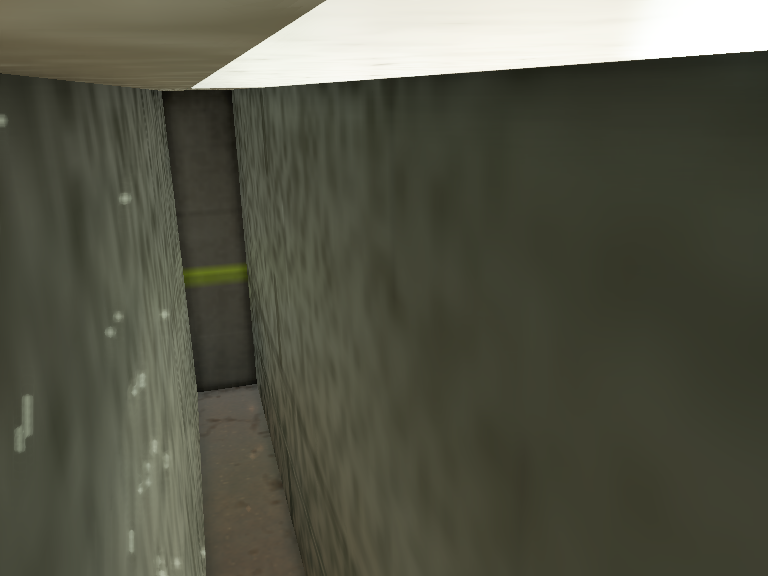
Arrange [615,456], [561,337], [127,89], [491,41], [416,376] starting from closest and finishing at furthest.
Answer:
[491,41], [615,456], [561,337], [416,376], [127,89]

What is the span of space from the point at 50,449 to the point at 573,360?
7.95 inches

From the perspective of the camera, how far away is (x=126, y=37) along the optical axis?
87mm

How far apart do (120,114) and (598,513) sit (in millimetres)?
547

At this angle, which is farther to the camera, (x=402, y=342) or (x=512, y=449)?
(x=402, y=342)

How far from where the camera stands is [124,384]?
427mm

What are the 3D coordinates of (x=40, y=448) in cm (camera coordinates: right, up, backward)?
(-11.7, -5.5, -21.3)

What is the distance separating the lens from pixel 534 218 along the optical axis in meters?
0.272

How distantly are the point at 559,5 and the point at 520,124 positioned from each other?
22.3 centimetres

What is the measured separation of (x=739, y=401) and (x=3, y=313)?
21.8cm

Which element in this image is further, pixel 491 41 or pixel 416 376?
pixel 416 376

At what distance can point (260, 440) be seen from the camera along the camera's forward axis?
1.827 meters

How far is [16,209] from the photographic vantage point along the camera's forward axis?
0.215 meters

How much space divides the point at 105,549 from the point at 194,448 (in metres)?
1.172

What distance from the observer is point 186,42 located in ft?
0.321

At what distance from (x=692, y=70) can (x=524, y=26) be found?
0.124m

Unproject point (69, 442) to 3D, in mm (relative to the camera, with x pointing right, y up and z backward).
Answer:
(-128, -63, -254)

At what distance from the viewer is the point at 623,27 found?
0.086 m

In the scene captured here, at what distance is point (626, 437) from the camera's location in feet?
0.744

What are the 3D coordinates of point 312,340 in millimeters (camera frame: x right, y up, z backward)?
(-103, -76, -898)

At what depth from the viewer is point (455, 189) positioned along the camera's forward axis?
0.351m

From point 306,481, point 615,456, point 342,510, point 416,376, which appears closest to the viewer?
point 615,456

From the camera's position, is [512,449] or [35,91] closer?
[35,91]
